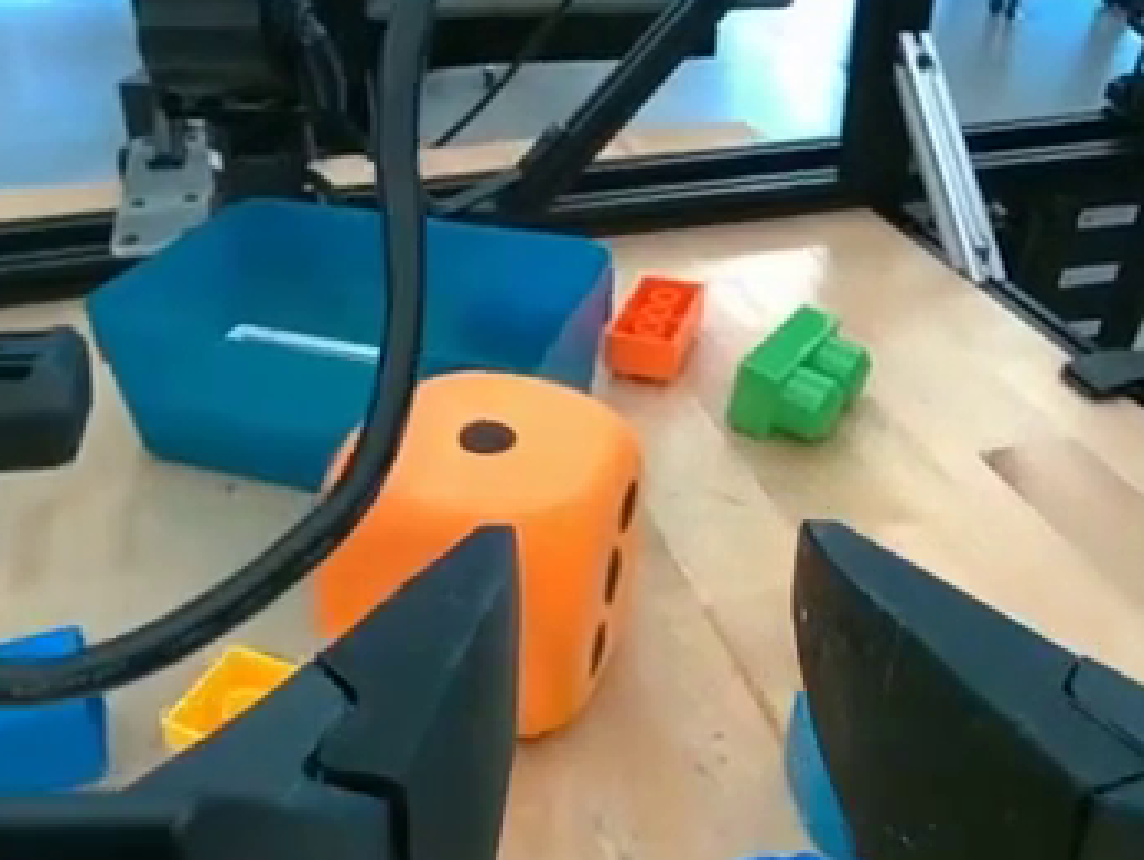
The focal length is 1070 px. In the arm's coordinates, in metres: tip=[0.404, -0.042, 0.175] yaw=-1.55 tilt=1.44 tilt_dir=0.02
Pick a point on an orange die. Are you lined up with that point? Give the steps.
Orange die: pixel (547, 501)
Where the gripper would land if lowered vertically: below the picture
Gap right in the picture ≈ -0.013 m
Gap up in the picture ≈ 0.144 m
Picture right, in the arm's axes = (cos(yaw), sin(yaw)) = (cos(-1.55), sin(-1.55)) = (0.021, -1.000)
Picture up, in the arm's axes = (-sin(yaw), cos(yaw)) = (1.000, 0.021)
Move = gap right × picture right + gap up × picture up = -0.013 × (0.021, -1.000) + 0.144 × (1.000, 0.021) = (0.144, 0.016) m
Goal = tip + move = (0.404, -0.042) + (0.144, 0.016) = (0.548, -0.026) m
Length of the move = √(0.144² + 0.016²) = 0.145 m
Lined up (within 0.02 m)? 0.145 ≥ 0.02, so no
